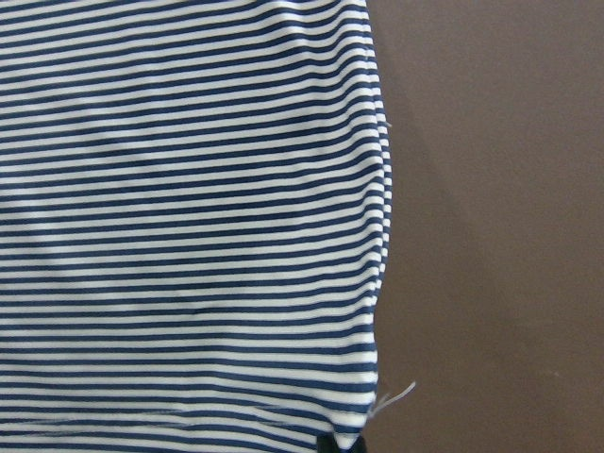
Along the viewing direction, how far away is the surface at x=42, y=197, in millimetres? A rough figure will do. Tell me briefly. 224mm.
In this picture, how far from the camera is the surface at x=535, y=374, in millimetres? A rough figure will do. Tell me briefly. Estimated at 198mm.
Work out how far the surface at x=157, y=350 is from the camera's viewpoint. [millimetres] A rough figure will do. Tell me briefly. Around 209mm.
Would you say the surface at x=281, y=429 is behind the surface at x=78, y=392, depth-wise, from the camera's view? No
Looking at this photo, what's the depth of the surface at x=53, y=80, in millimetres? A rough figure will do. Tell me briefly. Roughly 225mm.
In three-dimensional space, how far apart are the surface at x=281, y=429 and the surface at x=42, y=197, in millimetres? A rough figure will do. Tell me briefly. I get 165mm.
